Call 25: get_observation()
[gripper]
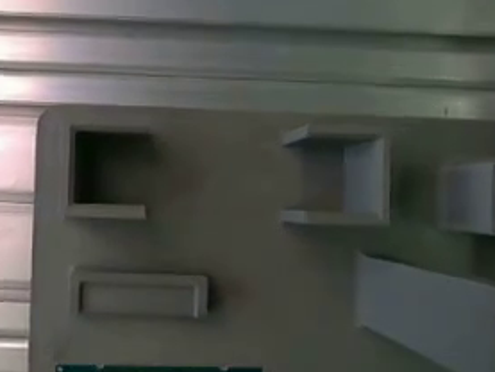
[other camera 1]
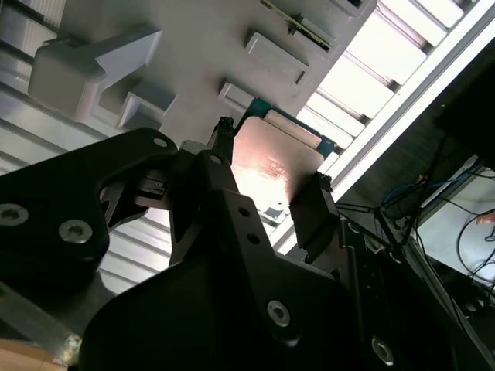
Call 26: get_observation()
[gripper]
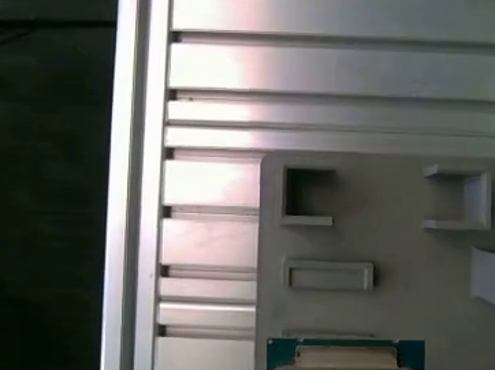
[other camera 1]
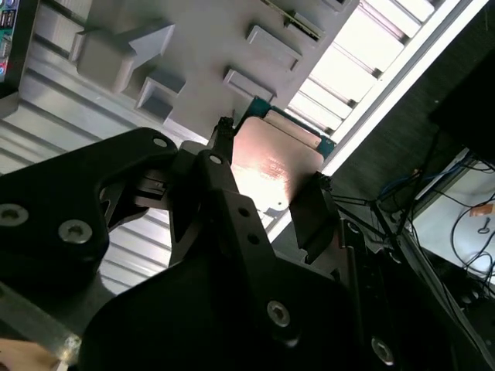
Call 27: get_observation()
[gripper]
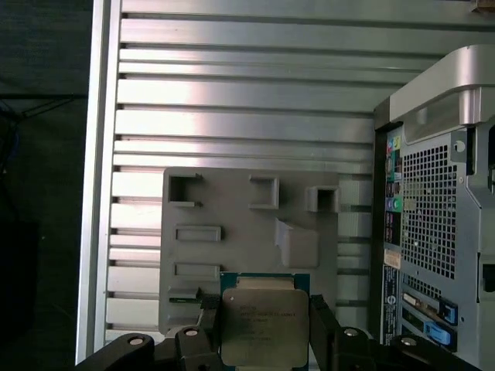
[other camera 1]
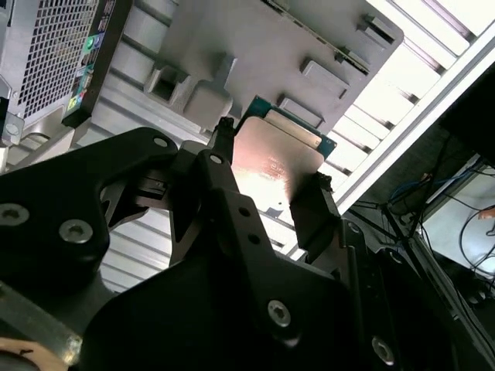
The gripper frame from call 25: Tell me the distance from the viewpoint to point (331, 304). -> Approximately 12.7 inches.
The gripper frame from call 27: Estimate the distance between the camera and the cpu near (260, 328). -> Somewhere near 5.9 inches.
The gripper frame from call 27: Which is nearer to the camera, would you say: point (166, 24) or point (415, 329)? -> Point (415, 329), it seems.
